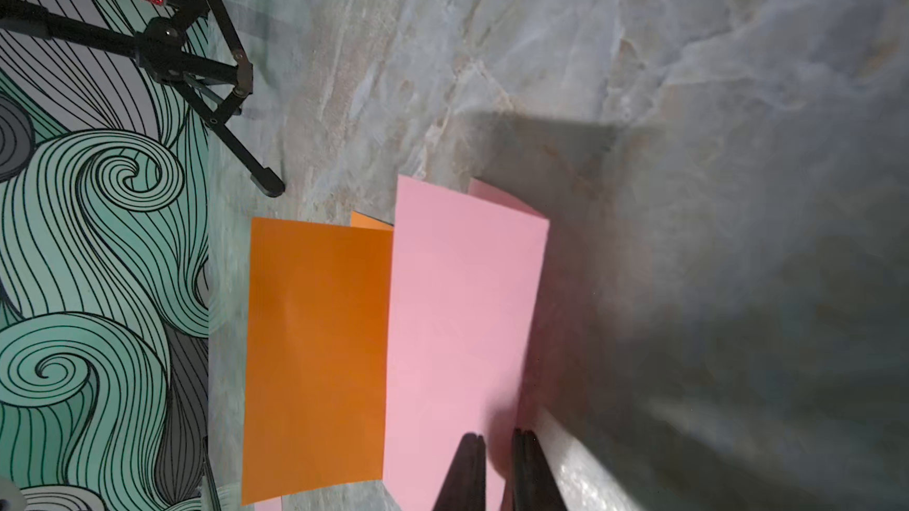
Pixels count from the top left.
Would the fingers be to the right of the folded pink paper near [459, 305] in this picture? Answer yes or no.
Yes

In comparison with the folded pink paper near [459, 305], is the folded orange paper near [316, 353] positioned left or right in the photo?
Left

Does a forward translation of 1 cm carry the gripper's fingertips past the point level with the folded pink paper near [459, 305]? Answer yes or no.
No

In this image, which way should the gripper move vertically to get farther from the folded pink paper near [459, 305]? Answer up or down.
Down

